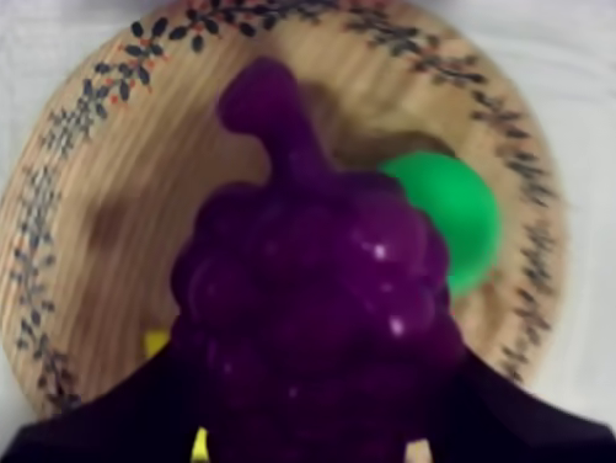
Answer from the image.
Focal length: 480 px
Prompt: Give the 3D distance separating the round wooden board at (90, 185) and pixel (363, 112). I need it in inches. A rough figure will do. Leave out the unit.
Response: 5

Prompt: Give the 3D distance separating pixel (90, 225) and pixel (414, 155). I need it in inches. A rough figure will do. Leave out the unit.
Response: 6

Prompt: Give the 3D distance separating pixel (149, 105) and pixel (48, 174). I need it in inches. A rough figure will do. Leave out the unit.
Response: 2

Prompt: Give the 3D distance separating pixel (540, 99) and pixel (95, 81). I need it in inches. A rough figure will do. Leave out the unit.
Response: 9

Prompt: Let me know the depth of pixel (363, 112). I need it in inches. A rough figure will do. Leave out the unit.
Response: 9

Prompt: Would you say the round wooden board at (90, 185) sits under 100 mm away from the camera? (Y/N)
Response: N.

